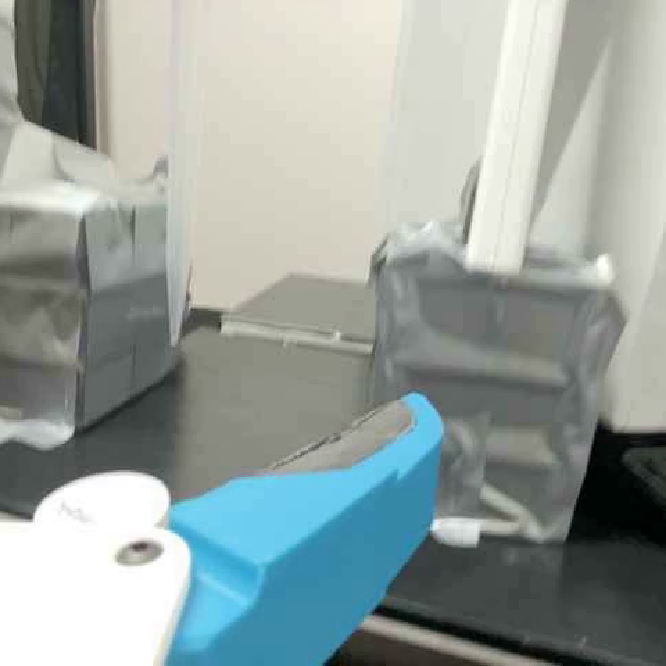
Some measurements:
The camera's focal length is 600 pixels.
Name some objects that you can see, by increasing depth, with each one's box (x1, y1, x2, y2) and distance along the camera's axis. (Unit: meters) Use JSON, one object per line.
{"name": "white plastic strip", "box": [466, 0, 567, 273], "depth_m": 0.210}
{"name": "gray plastic bag", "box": [373, 221, 624, 543], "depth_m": 0.234}
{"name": "white plastic strip", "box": [168, 0, 210, 340], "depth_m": 0.247}

